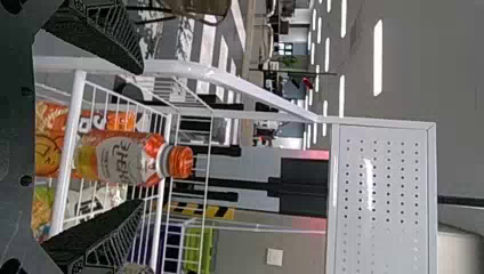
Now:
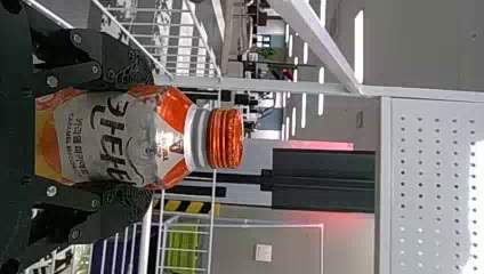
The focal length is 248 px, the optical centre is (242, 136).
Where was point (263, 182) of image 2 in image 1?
[270, 188]
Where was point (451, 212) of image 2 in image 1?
[384, 214]
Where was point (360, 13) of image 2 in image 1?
[379, 22]
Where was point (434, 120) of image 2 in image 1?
[373, 142]
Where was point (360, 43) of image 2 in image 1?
[379, 52]
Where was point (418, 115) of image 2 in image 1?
[360, 138]
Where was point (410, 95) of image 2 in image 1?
[354, 123]
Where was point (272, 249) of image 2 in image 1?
[283, 254]
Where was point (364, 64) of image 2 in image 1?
[383, 73]
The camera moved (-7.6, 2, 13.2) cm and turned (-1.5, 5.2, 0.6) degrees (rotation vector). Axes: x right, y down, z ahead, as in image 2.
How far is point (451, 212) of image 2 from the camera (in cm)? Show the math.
Same point in image 1: (384, 214)
Lens distortion: small
Corrected for the turn = (384, 214) rotated by (1.5, -5.2, -0.6) degrees = (355, 202)
Parallax in x = 355 - 451 = -96 px
Pixels from centre = 355 - 242 = 113 px
Depth = (focal length * move right - pixels from centre * move ahead) / parallax = (248 * (-7.6) - 113 * 13.2) / (-96) = (-1884.8 - 1491.6) / (-96) = -3376.4 / (-96) = 35.2 cm
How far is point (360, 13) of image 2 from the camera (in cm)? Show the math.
Same point in image 1: (379, 22)
Lens distortion: small
Corrected for the turn = (379, 22) rotated by (1.5, -5.2, -0.6) degrees = (351, 18)
Parallax in x = 351 - 360 = -9 px, too small to triangulate
Estimated depth ≈ 405.9 cm
